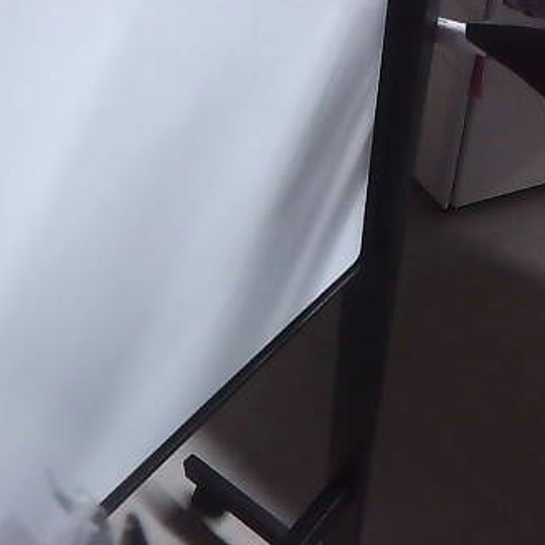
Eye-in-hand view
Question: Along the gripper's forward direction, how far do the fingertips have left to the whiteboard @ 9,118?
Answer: 20.3 cm

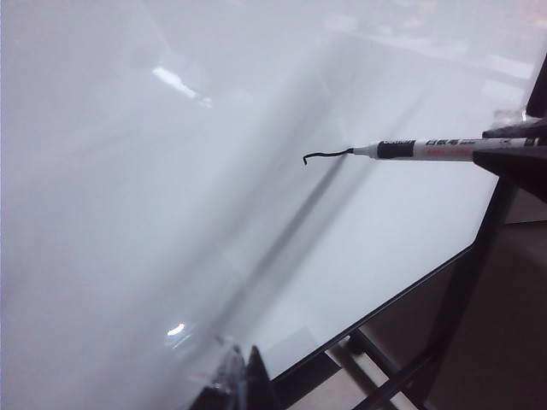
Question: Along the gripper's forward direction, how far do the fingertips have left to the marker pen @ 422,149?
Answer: 20.0 cm

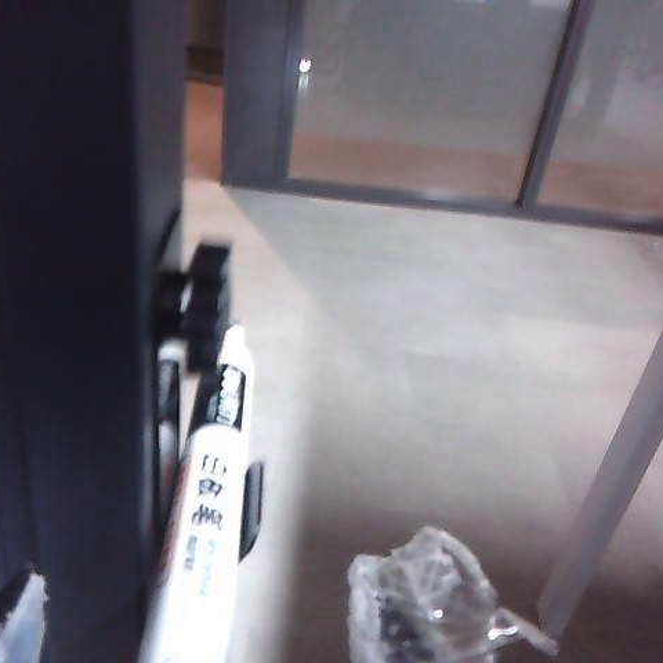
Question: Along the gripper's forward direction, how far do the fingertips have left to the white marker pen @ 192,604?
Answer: 0.6 cm

